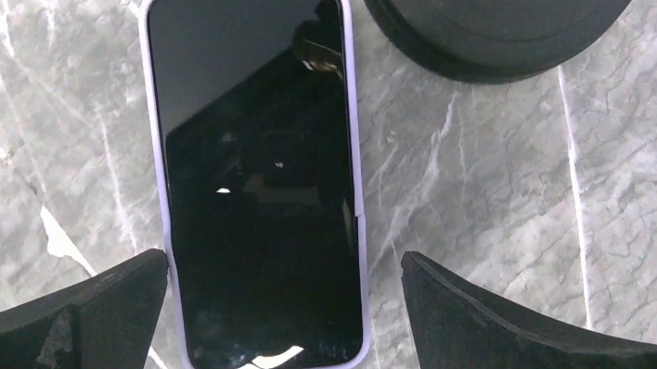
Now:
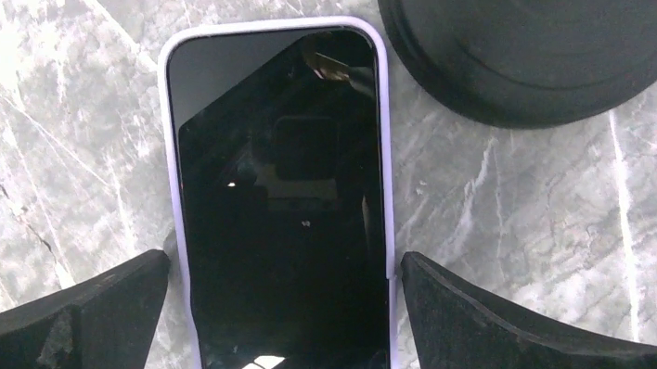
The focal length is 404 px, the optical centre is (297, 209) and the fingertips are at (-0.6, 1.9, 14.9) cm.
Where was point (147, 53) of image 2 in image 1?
[135, 4]
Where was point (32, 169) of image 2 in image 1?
[20, 113]
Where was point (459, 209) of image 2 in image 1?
[426, 157]
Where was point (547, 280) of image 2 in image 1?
[506, 225]
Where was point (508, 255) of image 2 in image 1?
[471, 201]
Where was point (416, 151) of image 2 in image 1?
[386, 103]
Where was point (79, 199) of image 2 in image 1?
[66, 144]
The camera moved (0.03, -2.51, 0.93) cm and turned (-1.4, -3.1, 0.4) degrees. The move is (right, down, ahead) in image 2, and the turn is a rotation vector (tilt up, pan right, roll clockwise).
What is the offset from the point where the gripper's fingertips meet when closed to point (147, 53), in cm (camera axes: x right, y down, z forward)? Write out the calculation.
Match in image 1: (135, 4)
Lens distortion: small
Without the rotation = (135, 4) rotated by (1.4, 3.1, -0.4) degrees = (157, -3)
Parallax in y = -3 − 53 = -56 px
Pixels from centre = -3 − 209 = -212 px
Depth = (focal length × move down − pixels from centre × move ahead) ÷ parallax = (404 × (-2.51) − (-212) × 0.93) ÷ (-56) = (-1014.04 − (-197.16)) ÷ (-56) = -816.88 ÷ (-56) = 14.6 cm
Right of the camera ≈ -5.5 cm
Down from the camera ≈ -5.7 cm
From the fingertips = (right, down, depth) − fingertips = (-5.5, -5.7, 14.6) − (-0.6, 1.9, 14.9) = (-4.9, -7.6, -0.3) cm
Between the fingers? no
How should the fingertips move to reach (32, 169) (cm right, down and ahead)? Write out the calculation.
Match in image 1: (20, 113)
Lens distortion: small
Without the rotation = (20, 113) rotated by (1.4, 3.1, -0.4) degrees = (49, 108)
Parallax in y = 108 − 169 = -61 px
Pixels from centre = 108 − 209 = -101 px
Depth = (focal length × move down − pixels from centre × move ahead) ÷ parallax = (404 × (-2.51) − (-101) × 0.93) ÷ (-61) = (-1014.04 − (-93.93)) ÷ (-61) = -920.11 ÷ (-61) = 15.1 cm
Right of the camera ≈ -10.1 cm
Down from the camera ≈ -1.5 cm
From the fingertips = (right, down, depth) − fingertips = (-10.1, -1.5, 15.1) − (-0.6, 1.9, 14.9) = (-9.5, -3.4, 0.2) cm
Between the fingers? no
